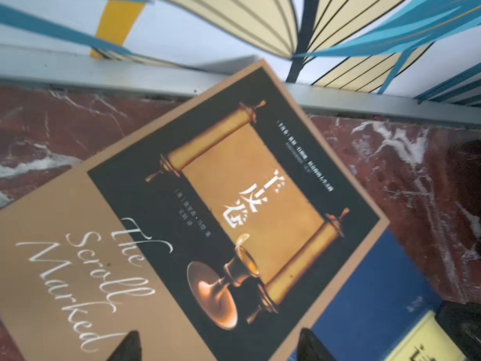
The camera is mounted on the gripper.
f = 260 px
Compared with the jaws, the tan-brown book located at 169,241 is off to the left.
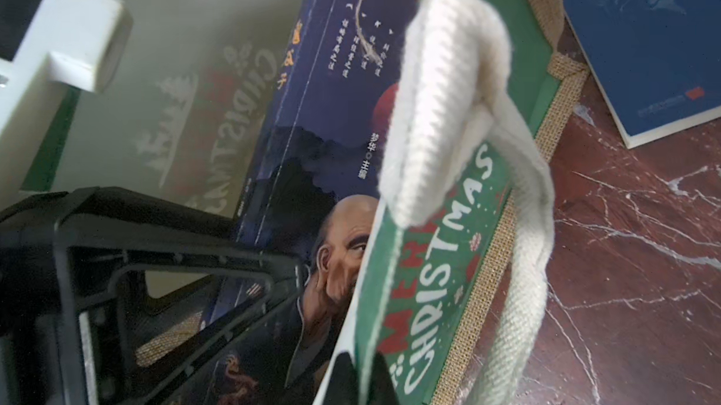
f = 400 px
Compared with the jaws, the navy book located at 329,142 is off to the left.
